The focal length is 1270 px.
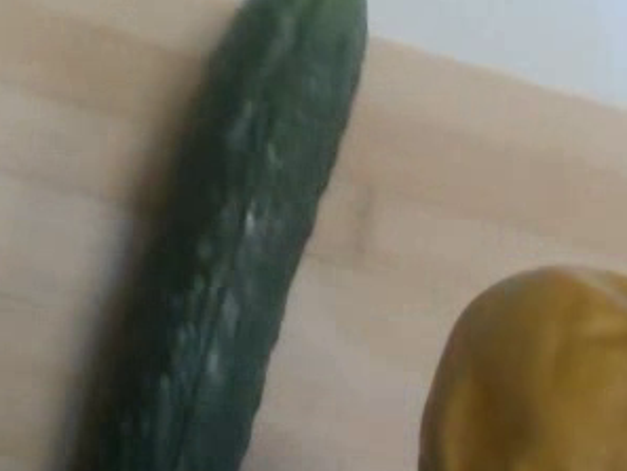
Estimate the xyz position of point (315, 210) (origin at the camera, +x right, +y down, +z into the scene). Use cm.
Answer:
(0.0, -0.5, 24.8)

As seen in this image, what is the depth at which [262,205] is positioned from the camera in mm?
235

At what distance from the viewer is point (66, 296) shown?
0.25 m

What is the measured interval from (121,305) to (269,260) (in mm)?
36

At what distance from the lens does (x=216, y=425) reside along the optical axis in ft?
0.74

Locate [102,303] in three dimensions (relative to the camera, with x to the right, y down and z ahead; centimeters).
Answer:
(-4.1, 1.3, 25.3)

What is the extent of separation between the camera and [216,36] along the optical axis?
0.27 metres

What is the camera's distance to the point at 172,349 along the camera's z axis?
0.742ft

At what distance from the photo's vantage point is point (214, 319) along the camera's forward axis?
0.23m

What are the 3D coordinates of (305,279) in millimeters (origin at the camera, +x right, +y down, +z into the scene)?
(-2, 9, 259)

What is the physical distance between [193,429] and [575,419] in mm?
92

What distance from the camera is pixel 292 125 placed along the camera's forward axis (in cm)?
24.1

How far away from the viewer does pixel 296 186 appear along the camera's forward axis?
24.0 cm

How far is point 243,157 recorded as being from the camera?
9.34 inches

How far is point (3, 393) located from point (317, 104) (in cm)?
8.1
